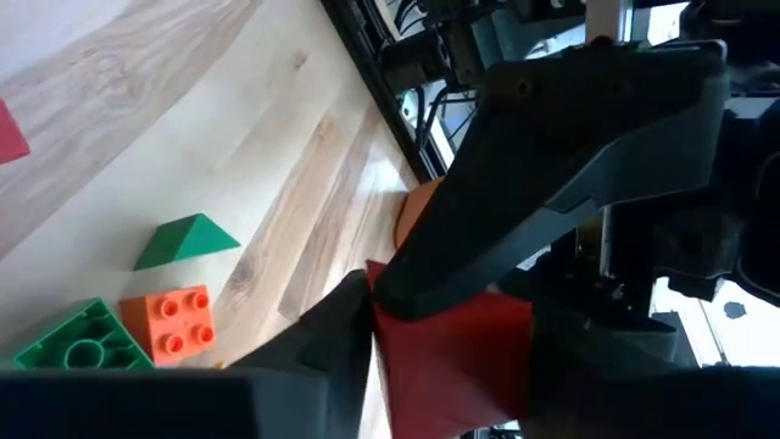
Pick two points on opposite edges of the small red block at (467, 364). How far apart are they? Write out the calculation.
Real size ≈ 3.0 cm
Endpoints: (384, 373), (528, 359)
Size in the image = √((528 − 384)² + (373 − 359)²) = 145 px
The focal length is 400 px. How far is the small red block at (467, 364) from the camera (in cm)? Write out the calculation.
Distance = focal length × real size ÷ size in the image = 400 × 3.0 ÷ 145 = 8.3 cm
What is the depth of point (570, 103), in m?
0.099
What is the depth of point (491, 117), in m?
0.114
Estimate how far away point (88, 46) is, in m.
0.186
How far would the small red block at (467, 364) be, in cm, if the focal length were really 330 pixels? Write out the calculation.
Distance = focal length × real size ÷ size in the image = 330 × 3.0 ÷ 145 = 6.8 cm
